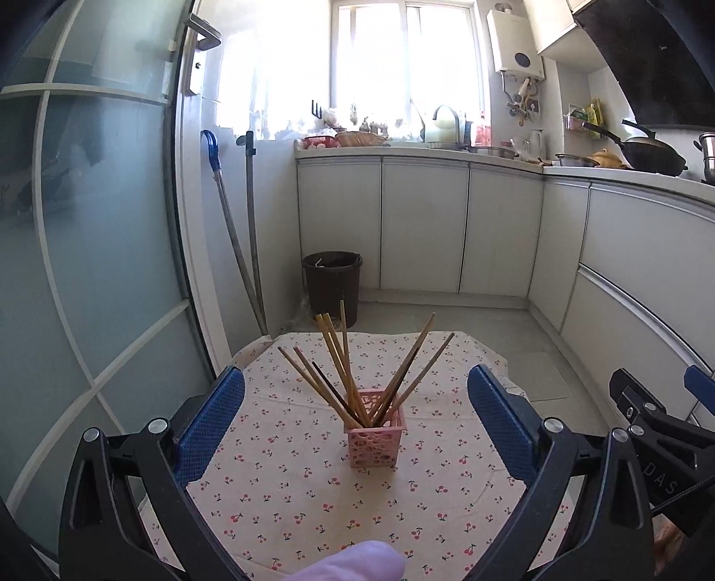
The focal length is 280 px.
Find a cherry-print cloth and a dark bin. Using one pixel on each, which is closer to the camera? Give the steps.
Cherry-print cloth: pixel (281, 495), depth ≈ 29.2 cm
Dark bin: pixel (331, 273), depth ≈ 107.4 cm
Comparison: 29.2 < 107.4
Answer: cherry-print cloth
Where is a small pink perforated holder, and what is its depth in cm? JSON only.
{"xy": [371, 446], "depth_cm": 32.4}
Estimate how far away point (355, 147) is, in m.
1.114
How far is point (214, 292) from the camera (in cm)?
51.6
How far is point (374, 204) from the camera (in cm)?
122.1
